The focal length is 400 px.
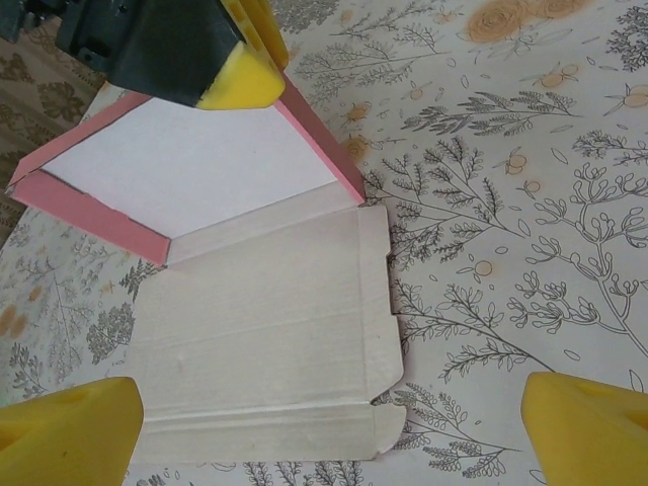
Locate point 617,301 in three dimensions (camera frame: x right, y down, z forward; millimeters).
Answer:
(133, 27, 180)

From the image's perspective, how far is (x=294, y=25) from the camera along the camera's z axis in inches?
16.74

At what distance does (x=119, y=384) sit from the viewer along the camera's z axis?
87 mm

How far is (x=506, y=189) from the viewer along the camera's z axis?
22.9 cm

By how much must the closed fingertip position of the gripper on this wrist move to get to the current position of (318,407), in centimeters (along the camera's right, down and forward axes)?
(-0.6, 6.1, 13.7)

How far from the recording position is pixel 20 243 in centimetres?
54.9

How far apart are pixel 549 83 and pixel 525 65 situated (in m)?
0.024

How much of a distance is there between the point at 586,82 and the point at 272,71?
18.9cm

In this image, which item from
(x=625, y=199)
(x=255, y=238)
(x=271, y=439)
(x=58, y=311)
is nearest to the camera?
(x=625, y=199)

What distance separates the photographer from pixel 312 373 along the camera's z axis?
24.1 cm

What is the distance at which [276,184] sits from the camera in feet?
0.978

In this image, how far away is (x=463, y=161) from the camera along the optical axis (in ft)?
0.823

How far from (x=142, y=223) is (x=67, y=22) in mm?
215

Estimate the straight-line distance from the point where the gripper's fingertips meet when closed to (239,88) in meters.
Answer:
0.129

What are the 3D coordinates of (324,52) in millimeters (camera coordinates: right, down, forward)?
(-2, -183, 377)

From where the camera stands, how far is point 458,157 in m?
0.254

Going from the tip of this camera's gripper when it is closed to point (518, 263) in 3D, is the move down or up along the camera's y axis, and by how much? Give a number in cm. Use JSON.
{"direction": "up", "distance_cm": 2.4}

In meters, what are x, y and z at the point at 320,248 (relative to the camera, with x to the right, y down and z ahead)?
(-0.005, 0.004, 0.279)

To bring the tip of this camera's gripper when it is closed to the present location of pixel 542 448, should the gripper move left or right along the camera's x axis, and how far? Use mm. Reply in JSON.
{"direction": "right", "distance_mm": 47}

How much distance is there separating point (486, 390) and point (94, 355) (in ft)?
1.099

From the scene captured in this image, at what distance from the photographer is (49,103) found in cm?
66.1

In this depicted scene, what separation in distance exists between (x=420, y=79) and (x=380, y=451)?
255 millimetres

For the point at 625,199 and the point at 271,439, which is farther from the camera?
the point at 271,439

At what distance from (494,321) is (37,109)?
2.525 feet

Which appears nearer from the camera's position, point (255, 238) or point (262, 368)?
point (262, 368)

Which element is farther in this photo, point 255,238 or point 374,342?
point 255,238

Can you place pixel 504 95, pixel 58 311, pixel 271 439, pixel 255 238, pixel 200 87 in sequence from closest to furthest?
pixel 200 87
pixel 271 439
pixel 504 95
pixel 255 238
pixel 58 311
